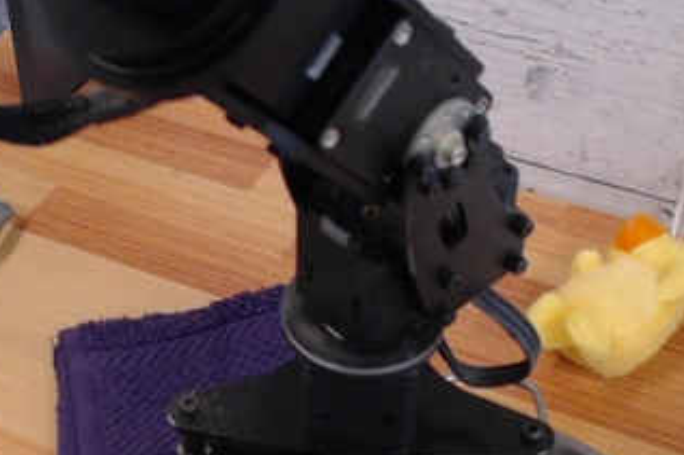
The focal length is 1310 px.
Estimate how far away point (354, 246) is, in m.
0.288
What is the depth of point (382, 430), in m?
0.337
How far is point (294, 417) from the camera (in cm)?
35.4
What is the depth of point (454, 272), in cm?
29.2
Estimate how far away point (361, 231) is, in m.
0.288
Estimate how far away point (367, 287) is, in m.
0.293
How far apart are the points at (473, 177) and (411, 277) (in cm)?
3.2
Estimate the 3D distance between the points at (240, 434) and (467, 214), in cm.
10.0
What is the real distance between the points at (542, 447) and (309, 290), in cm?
8.2
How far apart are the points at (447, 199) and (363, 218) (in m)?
0.027
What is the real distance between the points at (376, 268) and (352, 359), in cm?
3.0
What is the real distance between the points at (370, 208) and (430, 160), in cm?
4.0
